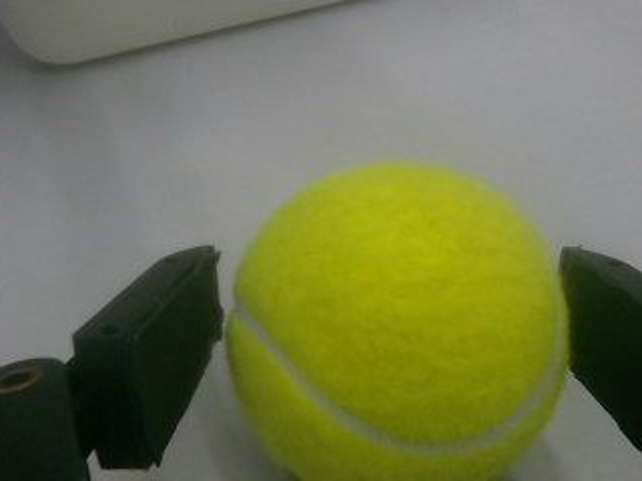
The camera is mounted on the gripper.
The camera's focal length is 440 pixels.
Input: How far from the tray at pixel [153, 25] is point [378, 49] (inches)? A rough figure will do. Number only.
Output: 4
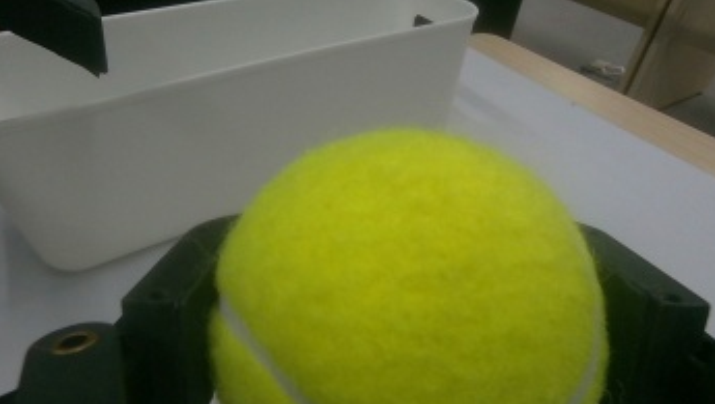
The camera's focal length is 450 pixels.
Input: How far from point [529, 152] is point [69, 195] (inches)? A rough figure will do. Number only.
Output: 11
